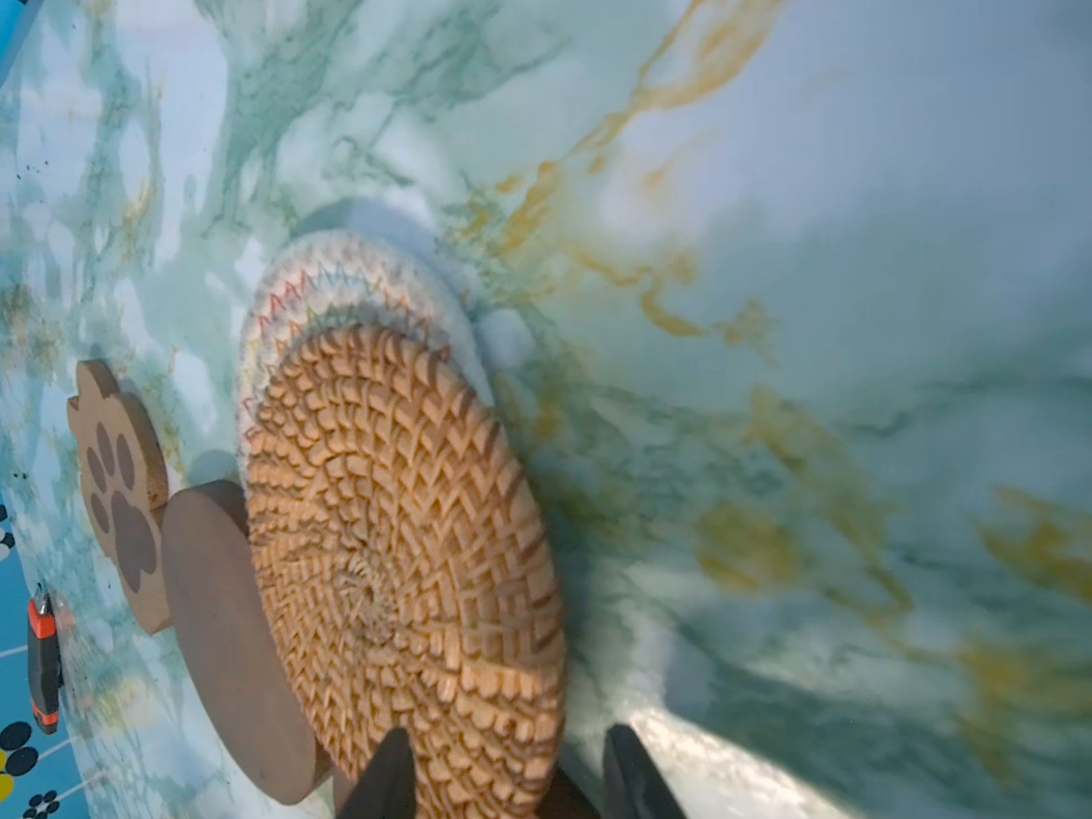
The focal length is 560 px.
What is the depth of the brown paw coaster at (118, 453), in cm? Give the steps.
Actual size ~ 12.6 cm
Edges: (100, 361), (152, 633)
Size in pixels = sqrt((152 - 100)**2 + (633 - 361)**2) = 277 px
Distance from the camera = focal length * actual size / size in pixels = 560 * 12.6 / 277 = 25.5 cm
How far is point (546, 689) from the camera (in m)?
0.10
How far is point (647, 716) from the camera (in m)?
0.10
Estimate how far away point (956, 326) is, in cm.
6.4
